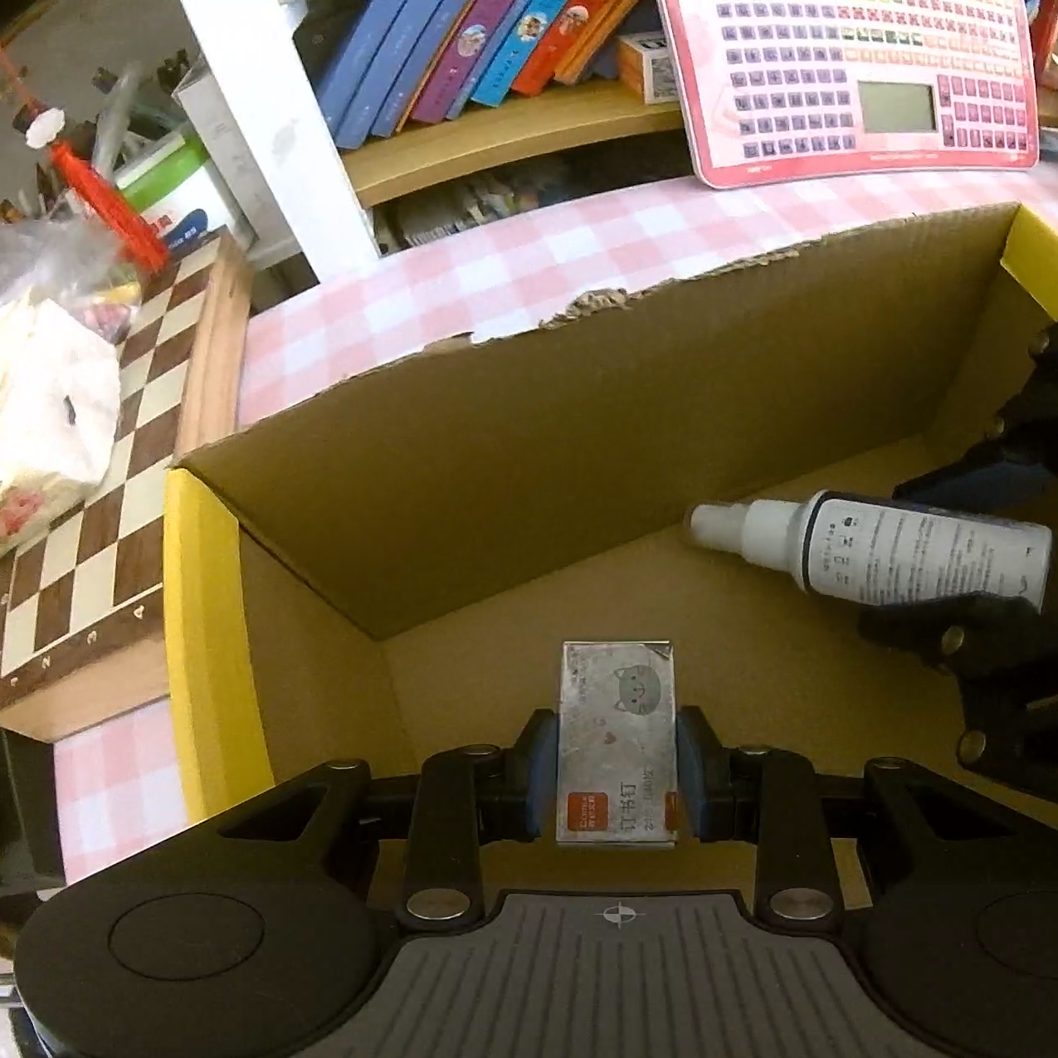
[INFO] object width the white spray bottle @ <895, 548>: 0.029 metres
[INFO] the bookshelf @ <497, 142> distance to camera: 0.302 metres
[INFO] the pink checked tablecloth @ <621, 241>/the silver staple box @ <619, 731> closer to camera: the silver staple box
